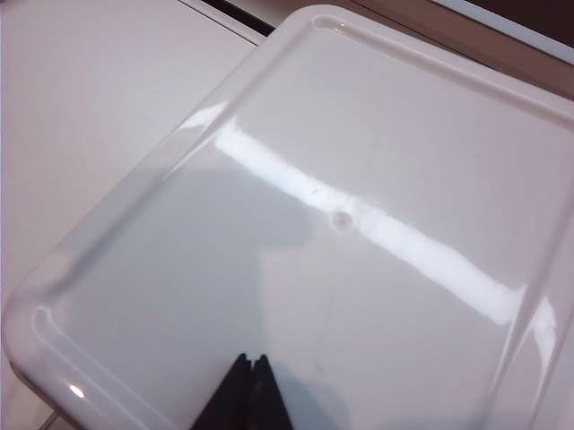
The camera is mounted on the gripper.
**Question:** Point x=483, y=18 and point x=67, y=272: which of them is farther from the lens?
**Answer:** Point x=483, y=18

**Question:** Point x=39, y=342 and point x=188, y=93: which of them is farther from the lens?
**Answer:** Point x=188, y=93

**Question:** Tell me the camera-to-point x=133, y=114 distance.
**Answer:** About 14.2in

